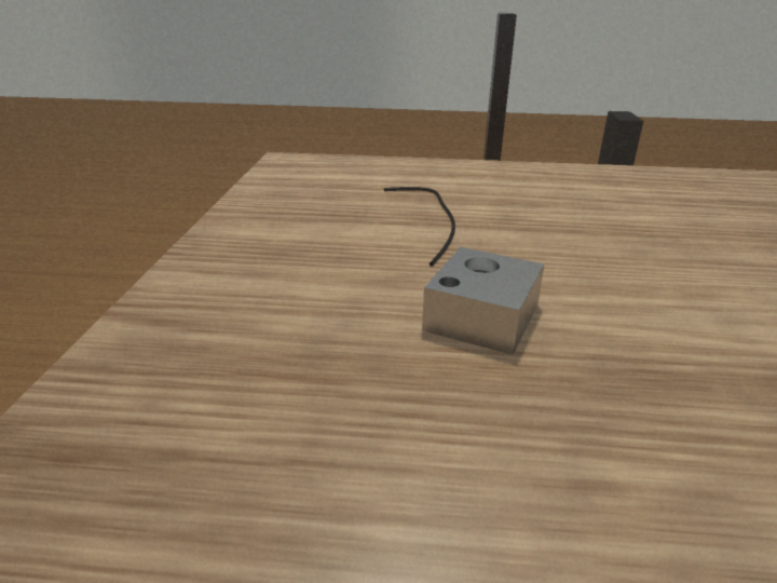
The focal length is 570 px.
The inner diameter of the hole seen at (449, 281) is 20 millimetres.
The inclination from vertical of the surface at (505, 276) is 90°.
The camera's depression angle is 29°.
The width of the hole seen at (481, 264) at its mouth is 34 millimetres.
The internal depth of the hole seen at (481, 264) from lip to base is 14 millimetres.
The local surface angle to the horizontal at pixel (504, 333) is 90°.
